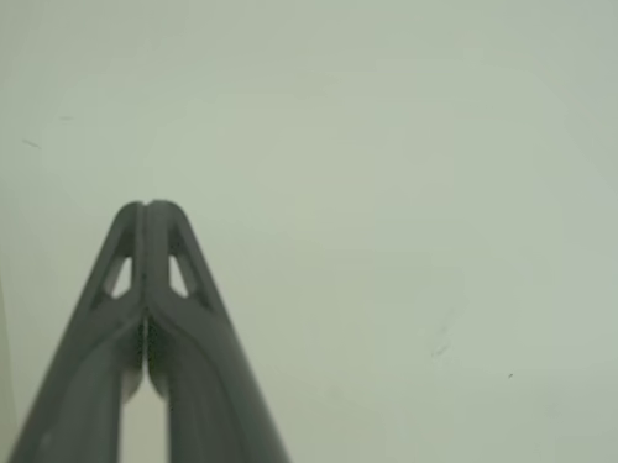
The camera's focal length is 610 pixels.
depth reading for pixel [53, 84] (cm) = 51.7
pixel [45, 41] or pixel [571, 138] farther away = pixel [571, 138]
pixel [609, 263] observed depth (cm) = 74.2
camera depth of pixel [284, 392] (cm) = 78.9
distant one of pixel [597, 187], pixel [446, 40] = pixel [597, 187]
pixel [609, 263] to pixel [446, 40] dist (cm) = 32.9
